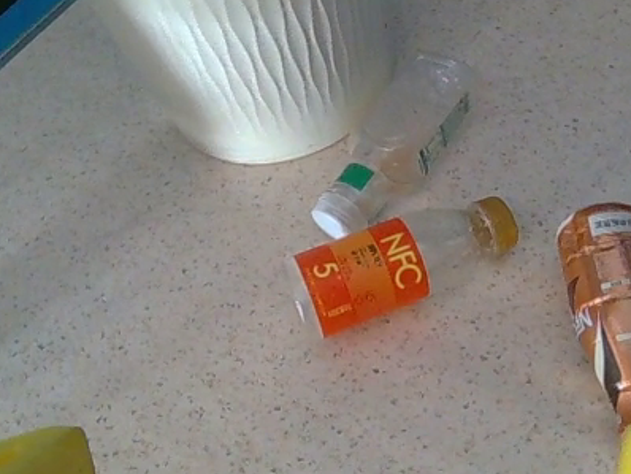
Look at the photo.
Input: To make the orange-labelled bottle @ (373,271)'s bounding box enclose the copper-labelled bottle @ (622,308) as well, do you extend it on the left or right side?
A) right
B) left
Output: A)
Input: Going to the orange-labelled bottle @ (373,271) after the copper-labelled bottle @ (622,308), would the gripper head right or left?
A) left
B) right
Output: A)
